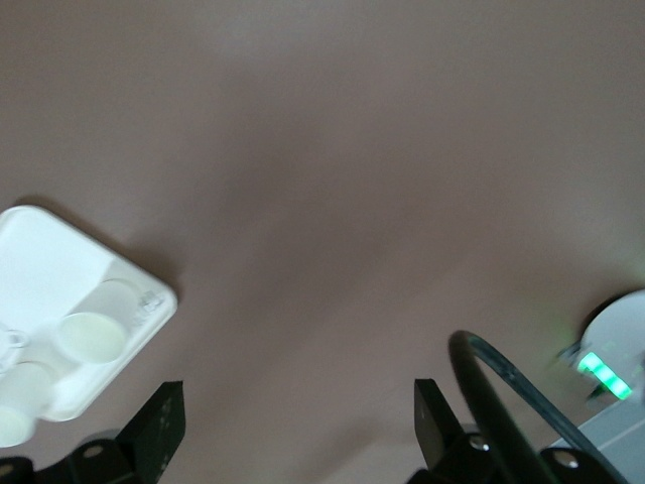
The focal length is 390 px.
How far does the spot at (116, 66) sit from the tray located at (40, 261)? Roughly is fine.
~26 cm
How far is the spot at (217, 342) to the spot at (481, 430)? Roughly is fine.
~51 cm
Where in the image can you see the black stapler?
not visible
